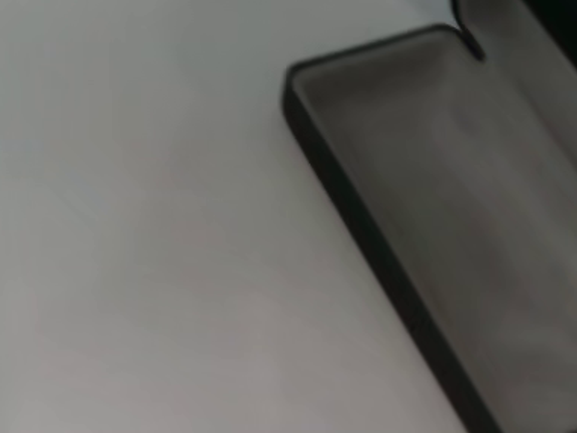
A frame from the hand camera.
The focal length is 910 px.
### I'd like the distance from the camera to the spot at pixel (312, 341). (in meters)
It's roughly 0.243 meters from the lens.

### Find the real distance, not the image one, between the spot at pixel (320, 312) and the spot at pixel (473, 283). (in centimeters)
It's about 4.4 centimeters.

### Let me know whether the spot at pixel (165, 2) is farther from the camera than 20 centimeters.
yes

